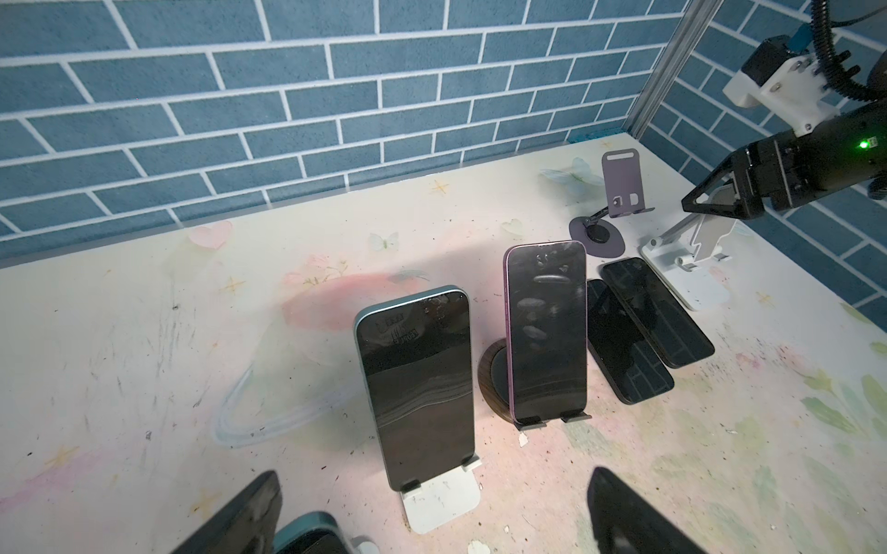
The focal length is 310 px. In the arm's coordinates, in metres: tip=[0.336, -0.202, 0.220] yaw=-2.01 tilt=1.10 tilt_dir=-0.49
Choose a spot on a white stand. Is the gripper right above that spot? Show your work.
White stand: pixel (445, 497)
Spot straight below the gripper: (409, 514)
Gap right in the image ≈ 0.030 m
Gap up in the image ≈ 0.012 m
Image right, in the arm's axes = (cos(yaw), sin(yaw)) = (cos(-2.01), sin(-2.01)) = (-0.425, -0.905)
Image up, in the arm's axes = (-sin(yaw), cos(yaw)) = (0.905, -0.425)
Move = gap right * image right + gap up * image up = 0.030 * (-0.425, -0.905) + 0.012 * (0.905, -0.425) = (-0.002, -0.032) m
New position = tip + move = (0.336, -0.202) + (-0.002, -0.032) = (0.334, -0.234) m
Distance to move = sqrt((-0.002)^2 + (-0.032)^2) = 0.032 m
Lined up (within 0.02 m)? 0.032 >= 0.02, so no
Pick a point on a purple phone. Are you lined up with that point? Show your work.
Purple phone: pixel (546, 322)
Spot straight below the gripper: (409, 514)
Gap right in the image ≈ 0.105 m
Gap up in the image ≈ 0.121 m
Image right, in the arm's axes = (cos(yaw), sin(yaw)) = (cos(-2.01), sin(-2.01)) = (-0.425, -0.905)
Image up, in the arm's axes = (-sin(yaw), cos(yaw)) = (0.905, -0.425)
Move = gap right * image right + gap up * image up = 0.105 * (-0.425, -0.905) + 0.121 * (0.905, -0.425) = (0.065, -0.146) m
New position = tip + move = (0.336, -0.202) + (0.065, -0.146) = (0.401, -0.348) m
Distance to move = sqrt(0.065^2 + (-0.146)^2) = 0.160 m
Lined up (within 0.02 m)? 0.160 >= 0.02, so no
